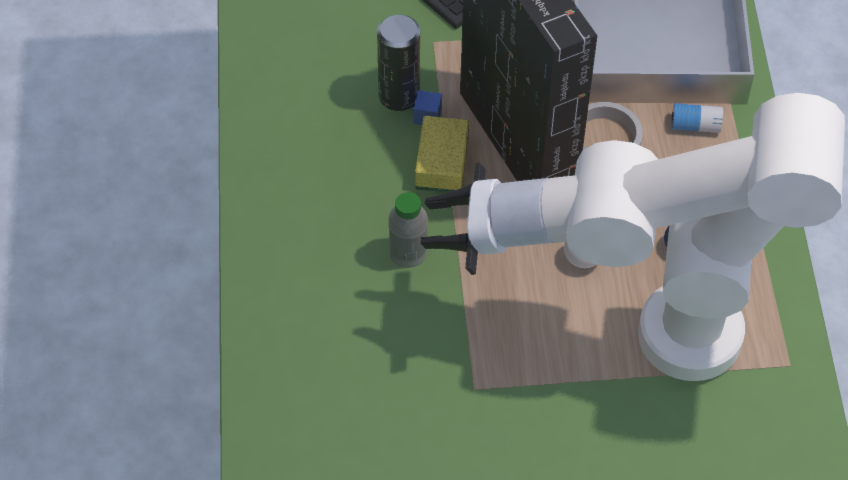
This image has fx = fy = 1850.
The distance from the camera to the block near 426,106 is 2.32 metres.
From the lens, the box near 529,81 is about 2.12 metres away.
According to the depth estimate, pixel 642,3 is 2.45 metres from the camera.
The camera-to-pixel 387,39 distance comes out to 2.25 metres.
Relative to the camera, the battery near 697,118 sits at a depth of 2.31 metres.
